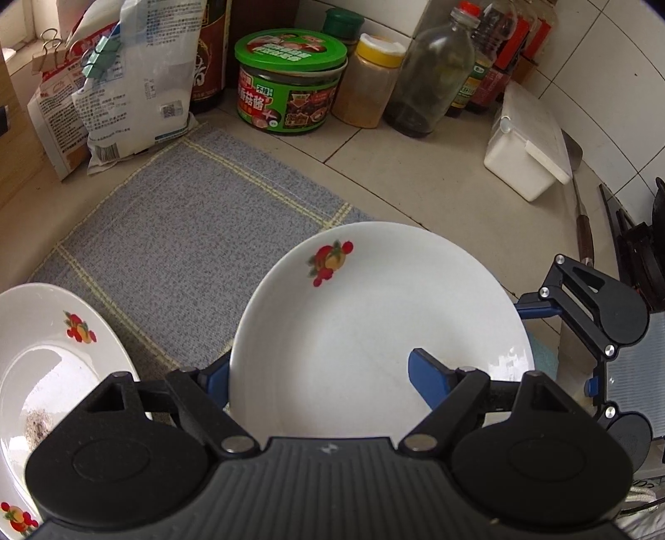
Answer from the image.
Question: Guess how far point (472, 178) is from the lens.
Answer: 13in.

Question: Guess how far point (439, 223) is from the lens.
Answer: 11in.

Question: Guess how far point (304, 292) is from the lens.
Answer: 6in.

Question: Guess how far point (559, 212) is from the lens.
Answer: 14in.

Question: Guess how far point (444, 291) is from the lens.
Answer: 7in.

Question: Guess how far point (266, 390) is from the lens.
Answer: 5in.

